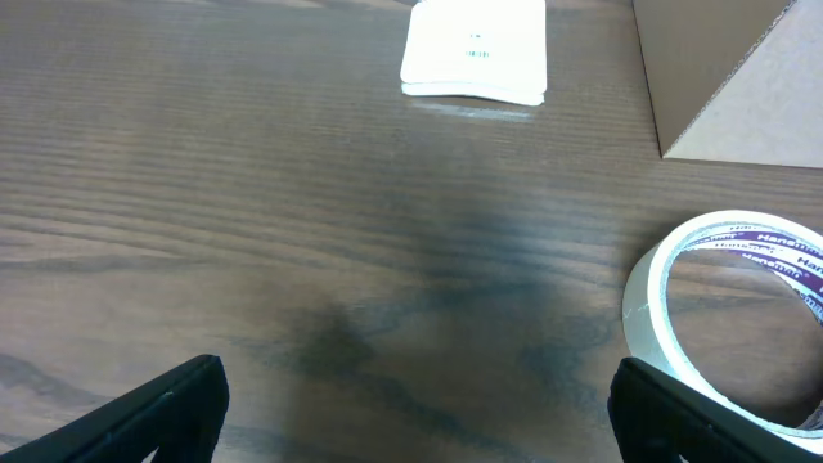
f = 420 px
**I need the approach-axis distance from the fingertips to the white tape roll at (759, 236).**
0.085 metres

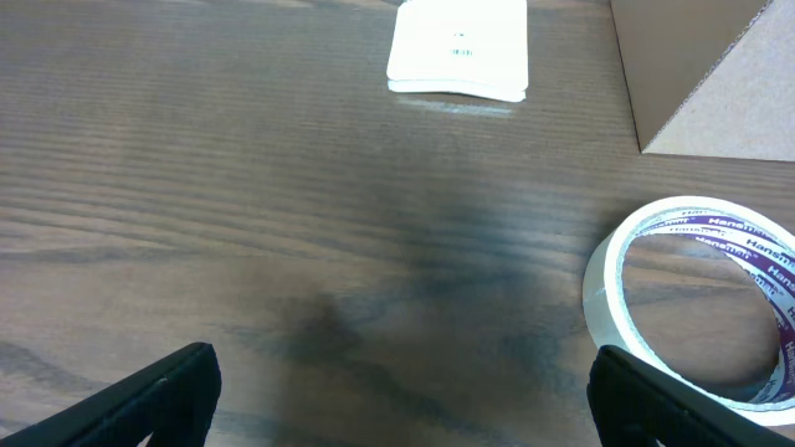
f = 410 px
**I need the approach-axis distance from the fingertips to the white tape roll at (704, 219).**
0.088 metres

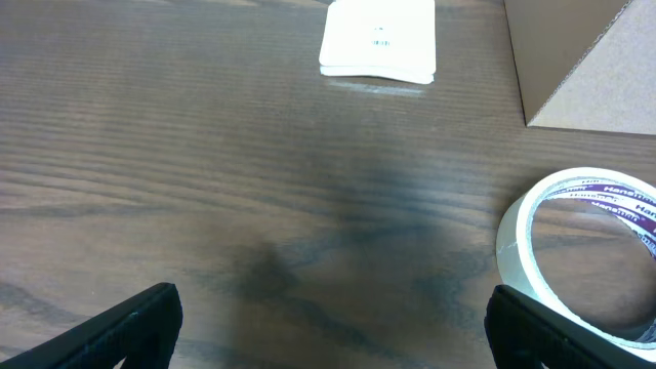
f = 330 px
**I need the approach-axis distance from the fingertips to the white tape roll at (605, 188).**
0.085 metres

